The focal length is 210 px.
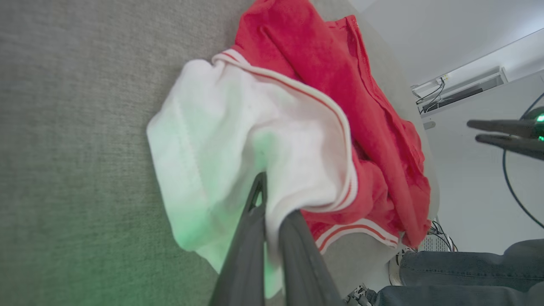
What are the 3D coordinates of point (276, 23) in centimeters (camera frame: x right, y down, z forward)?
(0.5, -9.9, 17.0)

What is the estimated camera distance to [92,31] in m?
0.106

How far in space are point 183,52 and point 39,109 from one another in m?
0.078

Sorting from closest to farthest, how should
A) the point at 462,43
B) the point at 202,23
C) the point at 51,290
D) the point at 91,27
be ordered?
the point at 51,290
the point at 91,27
the point at 202,23
the point at 462,43

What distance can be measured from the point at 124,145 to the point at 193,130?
3.5 centimetres

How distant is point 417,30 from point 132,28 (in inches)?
38.13

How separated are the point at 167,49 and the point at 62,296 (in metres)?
0.133

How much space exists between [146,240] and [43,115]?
0.240ft

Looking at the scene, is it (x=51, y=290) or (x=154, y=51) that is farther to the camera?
(x=154, y=51)

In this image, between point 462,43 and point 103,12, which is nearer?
point 103,12

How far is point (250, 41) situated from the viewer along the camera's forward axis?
16.6 cm

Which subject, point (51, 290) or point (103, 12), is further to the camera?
point (103, 12)

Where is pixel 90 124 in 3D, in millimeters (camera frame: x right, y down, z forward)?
(-85, -10, 97)

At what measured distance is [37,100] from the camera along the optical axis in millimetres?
87

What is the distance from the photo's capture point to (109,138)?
0.100 meters

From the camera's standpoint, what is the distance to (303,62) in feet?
0.585

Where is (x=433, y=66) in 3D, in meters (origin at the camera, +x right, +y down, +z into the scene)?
(0.772, -0.374, 0.975)

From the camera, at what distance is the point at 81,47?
102 mm

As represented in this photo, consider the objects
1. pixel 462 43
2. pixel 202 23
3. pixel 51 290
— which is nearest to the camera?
pixel 51 290

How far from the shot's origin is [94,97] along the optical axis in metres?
0.100

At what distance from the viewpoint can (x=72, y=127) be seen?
0.093 meters

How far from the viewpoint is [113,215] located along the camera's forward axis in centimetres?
9.6

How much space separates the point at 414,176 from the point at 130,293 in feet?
1.110
